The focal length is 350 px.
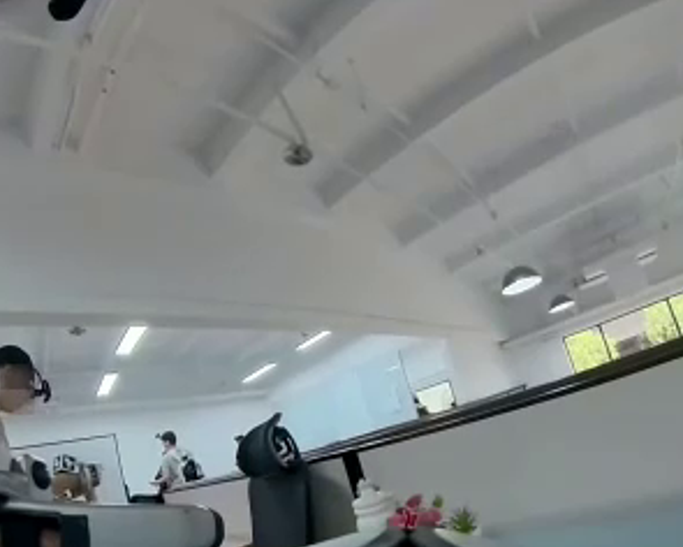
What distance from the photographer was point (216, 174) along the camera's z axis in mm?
3114

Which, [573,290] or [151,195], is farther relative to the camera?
[573,290]

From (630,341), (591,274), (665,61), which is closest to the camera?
(665,61)

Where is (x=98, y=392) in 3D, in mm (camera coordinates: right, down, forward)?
(-3871, 1649, 4920)

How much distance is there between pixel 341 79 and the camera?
9.094 ft

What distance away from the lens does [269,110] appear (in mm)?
2793

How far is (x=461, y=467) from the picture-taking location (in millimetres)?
626

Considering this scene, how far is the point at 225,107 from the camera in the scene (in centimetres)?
216.5

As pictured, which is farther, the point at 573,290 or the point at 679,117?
the point at 573,290

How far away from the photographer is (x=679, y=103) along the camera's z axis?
113.40 inches

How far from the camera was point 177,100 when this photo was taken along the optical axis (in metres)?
2.529

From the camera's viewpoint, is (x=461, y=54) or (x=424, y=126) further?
(x=424, y=126)

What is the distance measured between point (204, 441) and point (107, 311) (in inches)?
169.52

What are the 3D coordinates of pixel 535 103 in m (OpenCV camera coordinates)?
(1.894, -1.851, 3.212)

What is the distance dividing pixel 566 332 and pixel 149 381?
7050 mm

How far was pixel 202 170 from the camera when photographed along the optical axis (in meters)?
3.098

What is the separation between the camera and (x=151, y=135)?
8.853 feet

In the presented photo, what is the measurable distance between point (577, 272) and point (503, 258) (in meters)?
1.370

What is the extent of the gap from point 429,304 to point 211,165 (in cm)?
323.2

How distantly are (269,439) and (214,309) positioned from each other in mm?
2054

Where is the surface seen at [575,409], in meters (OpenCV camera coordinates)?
(0.413, 0.230, 0.499)

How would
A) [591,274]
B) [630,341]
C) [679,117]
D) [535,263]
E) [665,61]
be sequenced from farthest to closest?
[535,263]
[591,274]
[630,341]
[679,117]
[665,61]

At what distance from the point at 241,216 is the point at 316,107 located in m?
1.153
